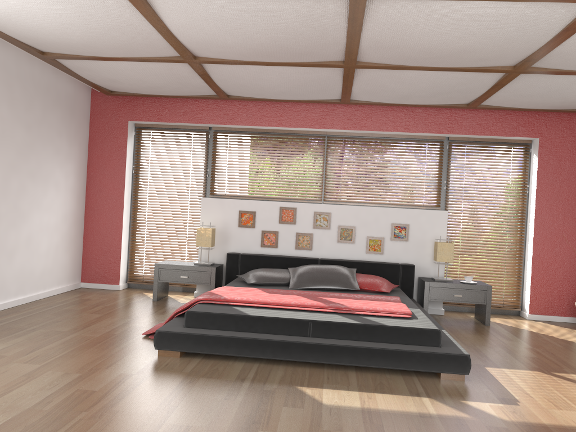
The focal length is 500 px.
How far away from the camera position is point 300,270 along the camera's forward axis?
204 inches

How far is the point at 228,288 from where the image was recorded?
4649mm

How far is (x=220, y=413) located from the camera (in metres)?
2.61

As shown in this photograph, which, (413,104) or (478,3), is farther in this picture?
(413,104)

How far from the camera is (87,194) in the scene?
20.4 ft

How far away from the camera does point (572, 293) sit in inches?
225

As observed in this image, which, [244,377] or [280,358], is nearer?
[244,377]

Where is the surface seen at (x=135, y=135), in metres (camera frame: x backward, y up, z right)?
(-6.39, 1.03, -1.95)

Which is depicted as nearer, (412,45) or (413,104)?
(412,45)

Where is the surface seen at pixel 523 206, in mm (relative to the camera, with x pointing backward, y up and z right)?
(-5983, 118, 2824)

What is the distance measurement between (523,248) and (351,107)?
8.71 ft

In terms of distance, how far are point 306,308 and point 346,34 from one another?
207 centimetres

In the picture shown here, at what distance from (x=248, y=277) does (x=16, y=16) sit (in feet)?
9.96

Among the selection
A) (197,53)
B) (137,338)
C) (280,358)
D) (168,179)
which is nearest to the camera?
(280,358)

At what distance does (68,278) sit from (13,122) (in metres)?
2.02

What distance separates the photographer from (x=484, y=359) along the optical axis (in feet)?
13.0

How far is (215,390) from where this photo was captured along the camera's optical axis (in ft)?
9.66

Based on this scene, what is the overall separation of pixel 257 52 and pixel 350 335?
2294mm

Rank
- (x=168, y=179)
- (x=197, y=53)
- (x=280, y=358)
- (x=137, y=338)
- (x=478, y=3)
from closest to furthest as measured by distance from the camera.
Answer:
(x=478, y=3) → (x=280, y=358) → (x=137, y=338) → (x=197, y=53) → (x=168, y=179)

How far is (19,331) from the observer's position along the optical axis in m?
4.01

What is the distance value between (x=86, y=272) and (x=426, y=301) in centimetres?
410

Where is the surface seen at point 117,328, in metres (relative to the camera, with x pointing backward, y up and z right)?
(-4.26, -0.96, -1.46)

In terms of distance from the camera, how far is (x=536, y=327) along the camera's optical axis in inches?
211
